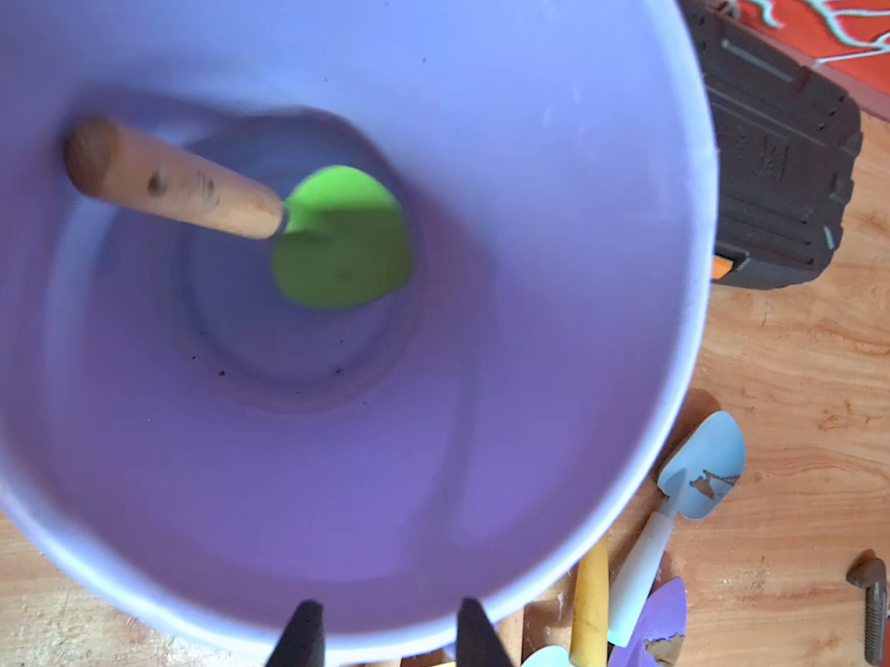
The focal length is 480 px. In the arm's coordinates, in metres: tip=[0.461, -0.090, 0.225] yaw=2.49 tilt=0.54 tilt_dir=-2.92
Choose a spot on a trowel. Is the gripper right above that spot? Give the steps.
Trowel: pixel (698, 478)
Going straight down, the gripper lands at: (258, 426)
Gap right in the picture ≈ 0.367 m
Gap up in the picture ≈ -0.067 m
Picture right, in the arm's axes = (cos(yaw), sin(yaw)) = (cos(2.49), sin(2.49)) = (-0.795, 0.606)
Picture up, in the arm's axes = (-sin(yaw), cos(yaw)) = (-0.606, -0.795)
Move = gap right × picture right + gap up × picture up = 0.367 × (-0.795, 0.606) + (-0.067) × (-0.606, -0.795) = (-0.251, 0.276) m
Goal = tip + move = (0.461, -0.090) + (-0.251, 0.276) = (0.210, 0.186) m
Length of the move = √((-0.251)² + 0.276²) = 0.373 m
Lined up (within 0.02 m)? 0.373 ≥ 0.02, so no
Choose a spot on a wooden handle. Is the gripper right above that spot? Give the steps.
Wooden handle: pixel (215, 205)
Going straight down, the gripper lands at: (258, 426)
Gap right in the picture ≈ -0.027 m
Gap up in the picture ≈ 0.093 m
Picture right, in the arm's axes = (cos(yaw), sin(yaw)) = (cos(2.49), sin(2.49)) = (-0.795, 0.606)
Picture up, in the arm's axes = (-sin(yaw), cos(yaw)) = (-0.606, -0.795)
Move = gap right × picture right + gap up × picture up = -0.027 × (-0.795, 0.606) + 0.093 × (-0.606, -0.795) = (-0.035, -0.090) m
Goal = tip + move = (0.461, -0.090) + (-0.035, -0.090) = (0.426, -0.180) m
Length of the move = √((-0.035)² + (-0.090)²) = 0.097 m
Lined up (within 0.02 m)? 0.097 ≥ 0.02, so no
